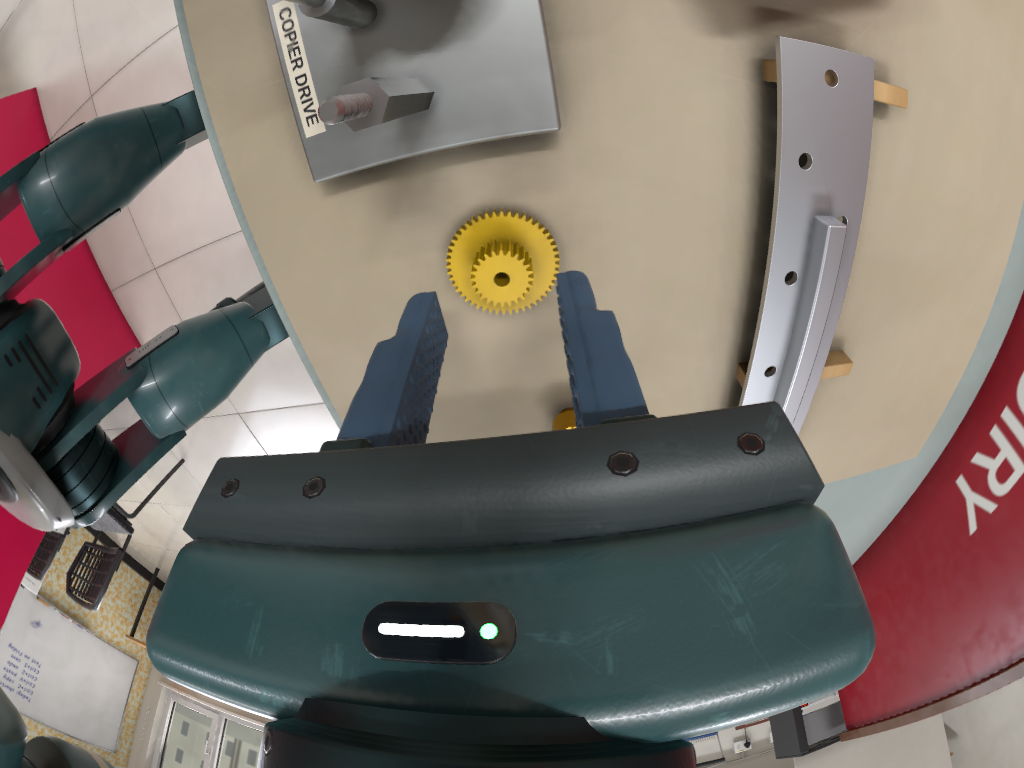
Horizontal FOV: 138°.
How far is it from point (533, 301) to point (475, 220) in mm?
46

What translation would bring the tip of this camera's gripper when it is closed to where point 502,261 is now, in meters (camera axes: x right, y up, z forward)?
(0.001, 0.021, 0.015)

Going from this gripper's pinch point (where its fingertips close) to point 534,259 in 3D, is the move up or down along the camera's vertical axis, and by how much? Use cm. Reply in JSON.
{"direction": "up", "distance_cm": 2.6}

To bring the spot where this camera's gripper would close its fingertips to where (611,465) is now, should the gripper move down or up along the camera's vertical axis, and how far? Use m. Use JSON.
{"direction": "down", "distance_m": 0.040}

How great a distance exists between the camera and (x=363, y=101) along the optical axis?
7.5 cm

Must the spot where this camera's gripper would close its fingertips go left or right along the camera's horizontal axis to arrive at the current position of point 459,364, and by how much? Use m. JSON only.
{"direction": "left", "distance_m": 0.023}

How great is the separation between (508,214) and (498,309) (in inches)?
1.81

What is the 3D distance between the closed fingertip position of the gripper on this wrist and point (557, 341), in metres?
0.07

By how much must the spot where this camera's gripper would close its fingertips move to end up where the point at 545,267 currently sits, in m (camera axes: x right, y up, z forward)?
(0.019, 0.023, 0.031)

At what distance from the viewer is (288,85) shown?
0.388 feet

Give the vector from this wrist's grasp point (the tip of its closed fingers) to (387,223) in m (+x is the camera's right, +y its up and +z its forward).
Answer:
(-0.050, 0.042, 0.022)

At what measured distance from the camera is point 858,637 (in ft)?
0.10

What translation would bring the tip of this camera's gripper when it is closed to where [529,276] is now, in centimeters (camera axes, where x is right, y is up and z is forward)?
(1.2, 1.6, 2.0)

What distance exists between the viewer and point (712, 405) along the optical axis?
0.786ft

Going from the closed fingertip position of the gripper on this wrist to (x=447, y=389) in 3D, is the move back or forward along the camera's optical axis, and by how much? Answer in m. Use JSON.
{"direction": "forward", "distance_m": 0.083}

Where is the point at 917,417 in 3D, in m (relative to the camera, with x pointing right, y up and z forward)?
(0.354, -0.029, 0.251)

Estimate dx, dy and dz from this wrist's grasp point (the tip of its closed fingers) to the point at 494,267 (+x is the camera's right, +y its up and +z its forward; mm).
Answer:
(-3, 19, 17)

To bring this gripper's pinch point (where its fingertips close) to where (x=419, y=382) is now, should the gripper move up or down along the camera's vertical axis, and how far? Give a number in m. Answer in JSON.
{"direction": "down", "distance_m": 0.028}

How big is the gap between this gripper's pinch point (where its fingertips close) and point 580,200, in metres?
0.06

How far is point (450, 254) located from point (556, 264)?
0.05 metres
